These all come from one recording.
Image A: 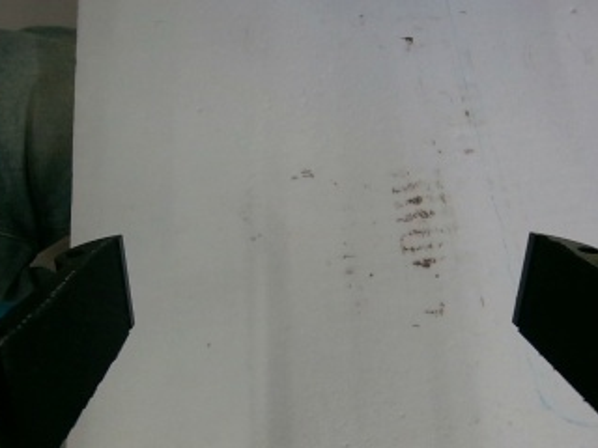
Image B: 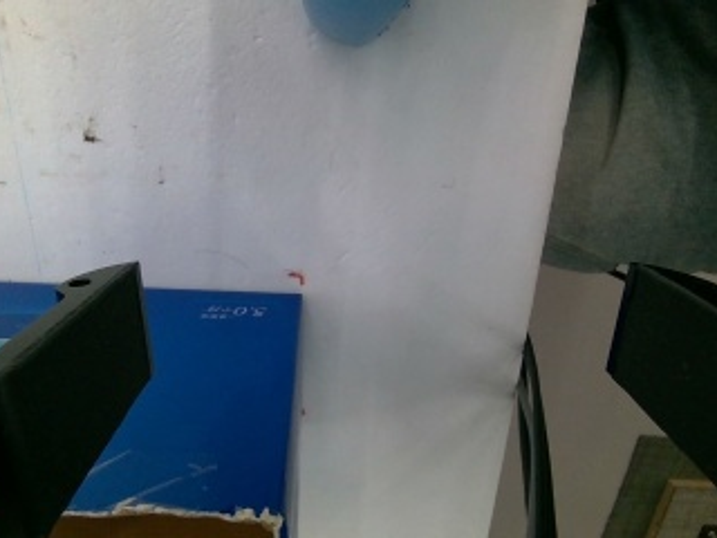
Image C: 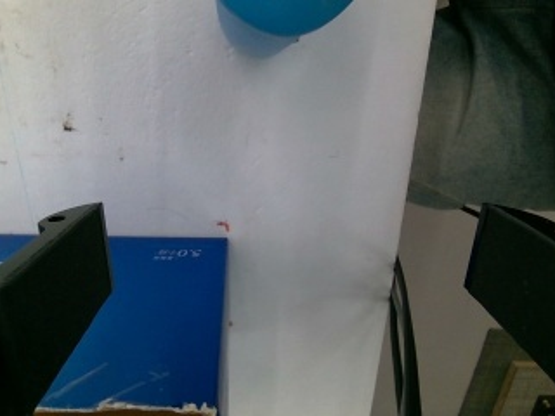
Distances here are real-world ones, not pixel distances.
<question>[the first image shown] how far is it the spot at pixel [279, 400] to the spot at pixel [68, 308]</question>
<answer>209mm</answer>
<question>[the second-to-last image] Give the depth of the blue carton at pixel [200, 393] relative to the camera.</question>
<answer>189mm</answer>
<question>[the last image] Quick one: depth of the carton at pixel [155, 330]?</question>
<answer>193mm</answer>
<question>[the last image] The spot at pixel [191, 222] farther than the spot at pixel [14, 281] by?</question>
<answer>233mm</answer>
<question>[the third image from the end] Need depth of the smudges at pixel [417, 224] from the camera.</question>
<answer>295mm</answer>
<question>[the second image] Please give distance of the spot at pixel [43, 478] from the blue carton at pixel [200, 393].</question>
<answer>128mm</answer>
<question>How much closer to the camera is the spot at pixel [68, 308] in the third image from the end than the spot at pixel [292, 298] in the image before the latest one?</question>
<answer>206mm</answer>
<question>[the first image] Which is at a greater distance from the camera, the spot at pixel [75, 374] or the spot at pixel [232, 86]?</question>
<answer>the spot at pixel [232, 86]</answer>
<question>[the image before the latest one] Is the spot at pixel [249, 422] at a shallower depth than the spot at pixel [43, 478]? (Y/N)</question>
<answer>N</answer>
